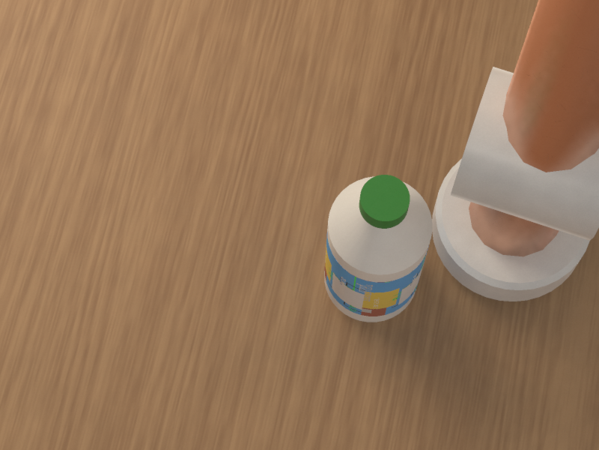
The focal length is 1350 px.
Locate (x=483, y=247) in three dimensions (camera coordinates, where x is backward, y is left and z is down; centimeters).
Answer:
(-93.0, -12.6, 1.6)

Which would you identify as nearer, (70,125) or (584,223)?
(584,223)

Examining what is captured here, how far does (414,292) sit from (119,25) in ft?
1.001

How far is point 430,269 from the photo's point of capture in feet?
3.154

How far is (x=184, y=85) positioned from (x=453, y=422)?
317 millimetres

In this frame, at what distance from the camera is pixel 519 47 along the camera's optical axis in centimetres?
102.1

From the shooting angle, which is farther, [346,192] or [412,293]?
[412,293]

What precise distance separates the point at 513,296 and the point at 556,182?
15.7cm

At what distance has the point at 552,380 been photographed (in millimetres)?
935

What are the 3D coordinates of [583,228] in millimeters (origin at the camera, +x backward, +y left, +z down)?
(-817, -172, 2)

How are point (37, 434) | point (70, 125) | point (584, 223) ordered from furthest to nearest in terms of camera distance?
point (70, 125) > point (37, 434) > point (584, 223)

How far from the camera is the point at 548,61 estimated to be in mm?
728

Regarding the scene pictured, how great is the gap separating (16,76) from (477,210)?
0.362 metres

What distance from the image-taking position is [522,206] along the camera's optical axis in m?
0.820

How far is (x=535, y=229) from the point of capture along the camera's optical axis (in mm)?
876

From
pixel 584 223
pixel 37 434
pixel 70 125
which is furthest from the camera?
pixel 70 125

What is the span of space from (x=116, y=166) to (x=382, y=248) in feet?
0.813

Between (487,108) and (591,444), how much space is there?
0.261 m

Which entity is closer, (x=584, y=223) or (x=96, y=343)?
(x=584, y=223)

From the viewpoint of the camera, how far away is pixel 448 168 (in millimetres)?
988

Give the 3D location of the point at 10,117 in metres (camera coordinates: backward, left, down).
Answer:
(-1.000, 0.213, -0.079)

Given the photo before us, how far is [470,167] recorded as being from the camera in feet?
2.659

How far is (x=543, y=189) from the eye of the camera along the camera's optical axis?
805mm
